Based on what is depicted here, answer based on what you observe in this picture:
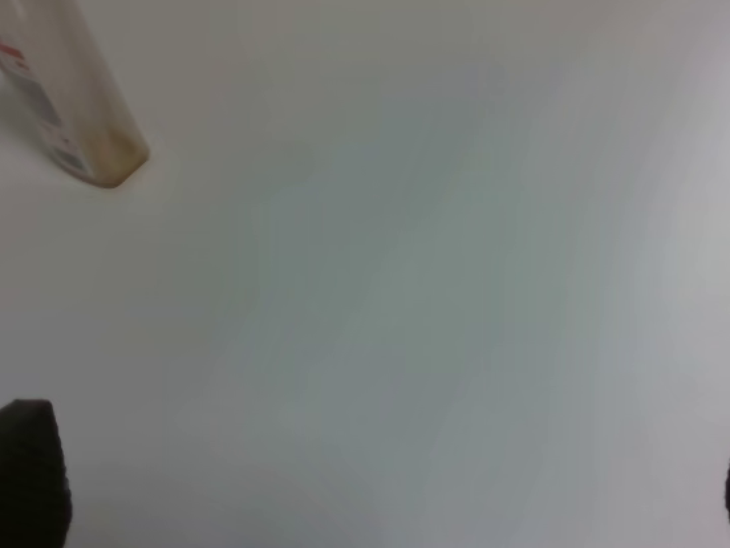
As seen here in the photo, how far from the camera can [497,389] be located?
372 millimetres

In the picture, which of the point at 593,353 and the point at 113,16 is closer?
the point at 593,353

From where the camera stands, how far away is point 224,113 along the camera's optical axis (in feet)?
1.683

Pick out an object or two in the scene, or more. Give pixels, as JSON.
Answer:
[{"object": "bottle", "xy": [55, 80]}]

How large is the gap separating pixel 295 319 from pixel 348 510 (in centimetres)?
10.5

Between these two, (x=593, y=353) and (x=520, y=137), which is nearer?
(x=593, y=353)

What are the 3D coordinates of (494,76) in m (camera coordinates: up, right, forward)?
(0.125, 0.082, 0.504)

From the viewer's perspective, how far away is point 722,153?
442 mm

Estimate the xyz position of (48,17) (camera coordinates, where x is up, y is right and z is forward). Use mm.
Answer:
(123, -152, 391)

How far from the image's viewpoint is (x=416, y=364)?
0.384 m

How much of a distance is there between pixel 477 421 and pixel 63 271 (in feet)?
0.798

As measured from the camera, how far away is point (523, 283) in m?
0.406

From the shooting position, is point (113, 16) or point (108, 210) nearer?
point (108, 210)

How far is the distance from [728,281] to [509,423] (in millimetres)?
133

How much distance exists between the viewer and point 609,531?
327 mm

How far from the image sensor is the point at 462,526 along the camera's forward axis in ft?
1.099

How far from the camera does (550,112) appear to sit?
47.9cm

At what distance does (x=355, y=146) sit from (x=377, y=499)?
221 millimetres
